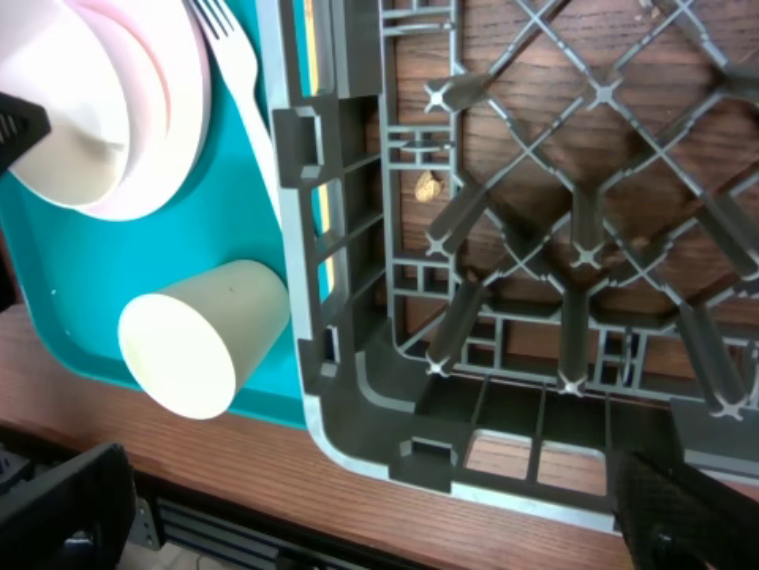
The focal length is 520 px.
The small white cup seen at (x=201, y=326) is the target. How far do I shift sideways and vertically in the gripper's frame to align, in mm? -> The gripper should go 90 mm left and 59 mm down.
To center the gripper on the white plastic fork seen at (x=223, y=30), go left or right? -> From what I can see, left.
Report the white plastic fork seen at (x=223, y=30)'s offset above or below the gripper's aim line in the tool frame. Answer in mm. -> You'd move 81 mm up.
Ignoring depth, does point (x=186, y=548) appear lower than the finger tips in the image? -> Yes.
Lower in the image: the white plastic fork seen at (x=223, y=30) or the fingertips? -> The fingertips are lower in the image.
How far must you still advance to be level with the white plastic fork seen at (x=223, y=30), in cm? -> Around 23.8 cm forward.
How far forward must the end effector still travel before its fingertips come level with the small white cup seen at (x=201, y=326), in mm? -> I'd say 158 mm.
